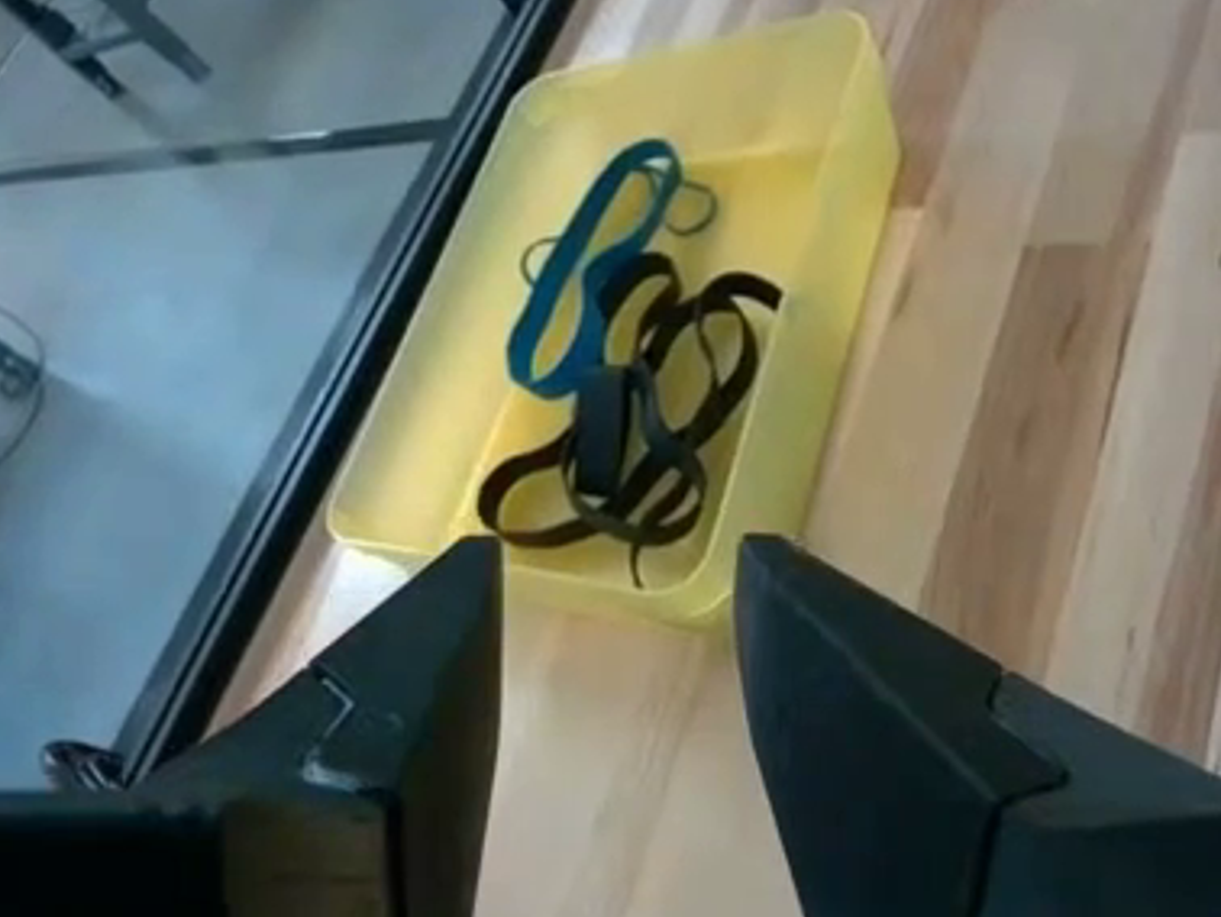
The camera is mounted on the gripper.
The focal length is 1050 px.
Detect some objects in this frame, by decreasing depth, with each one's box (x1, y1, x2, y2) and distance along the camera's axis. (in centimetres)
- blue rubber band: [507, 139, 685, 400]; 52.0 cm
- yellow plastic tray: [329, 13, 901, 623]; 48.5 cm
- black strap: [478, 252, 782, 578]; 42.9 cm

